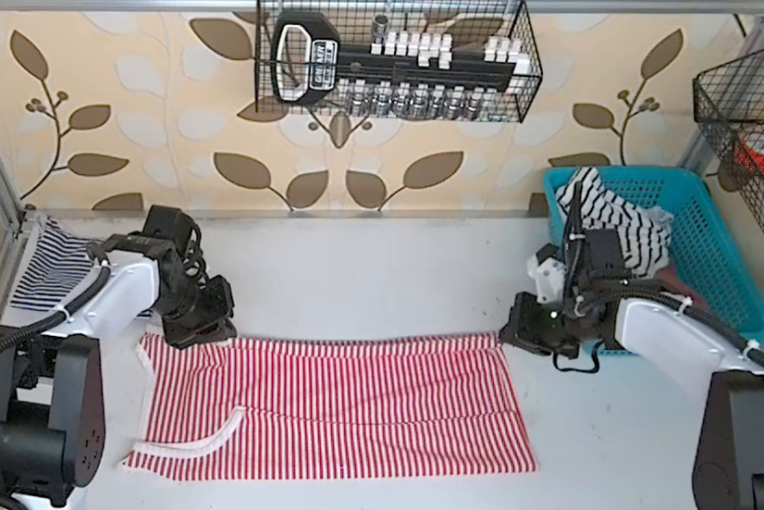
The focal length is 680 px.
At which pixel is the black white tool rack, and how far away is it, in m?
(392, 72), 0.851 m
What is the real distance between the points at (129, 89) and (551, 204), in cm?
70.5
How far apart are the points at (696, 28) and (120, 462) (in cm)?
102.2
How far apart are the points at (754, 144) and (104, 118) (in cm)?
94.3
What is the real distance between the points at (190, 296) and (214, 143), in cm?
39.2
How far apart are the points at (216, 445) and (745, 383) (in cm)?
64.1
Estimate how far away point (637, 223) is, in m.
1.13
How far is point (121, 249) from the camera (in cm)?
73.2
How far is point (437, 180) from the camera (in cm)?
121.0
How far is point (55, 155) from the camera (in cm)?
117.0
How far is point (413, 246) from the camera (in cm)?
119.3
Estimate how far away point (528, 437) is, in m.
0.96
